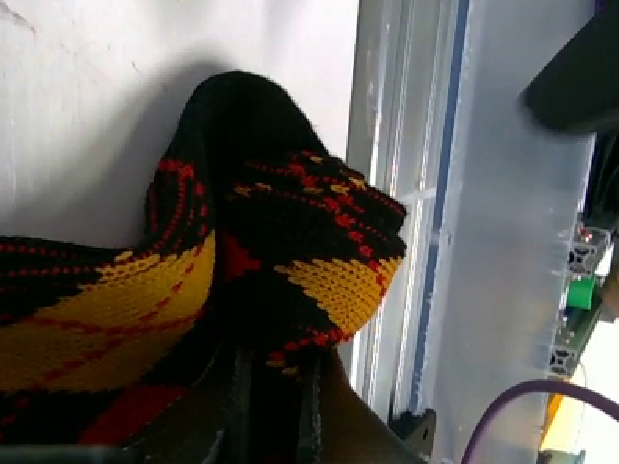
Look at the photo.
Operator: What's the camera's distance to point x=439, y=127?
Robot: The camera sees point x=439, y=127 at a depth of 25.6 centimeters.
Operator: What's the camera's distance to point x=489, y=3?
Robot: The camera sees point x=489, y=3 at a depth of 28.3 centimeters.
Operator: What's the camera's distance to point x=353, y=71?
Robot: The camera sees point x=353, y=71 at a depth of 19.6 centimeters.
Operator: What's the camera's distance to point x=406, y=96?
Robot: The camera sees point x=406, y=96 at a depth of 22.7 centimeters.
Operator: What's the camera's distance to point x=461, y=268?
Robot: The camera sees point x=461, y=268 at a depth of 31.5 centimeters.
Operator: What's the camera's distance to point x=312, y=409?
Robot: The camera sees point x=312, y=409 at a depth of 9.3 centimeters.
